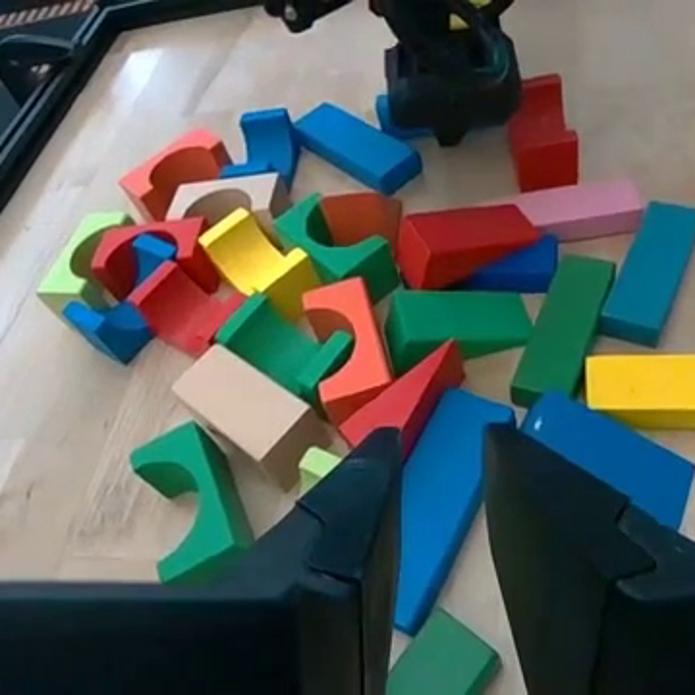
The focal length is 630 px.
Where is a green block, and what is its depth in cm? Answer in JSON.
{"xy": [566, 325], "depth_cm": 25.9}
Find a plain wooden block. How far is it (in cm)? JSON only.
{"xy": [232, 396], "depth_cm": 25.6}
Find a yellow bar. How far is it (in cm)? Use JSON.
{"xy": [665, 392], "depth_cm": 23.2}
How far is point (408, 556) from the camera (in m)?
0.22
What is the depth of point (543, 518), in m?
0.07
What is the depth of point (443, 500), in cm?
22.7
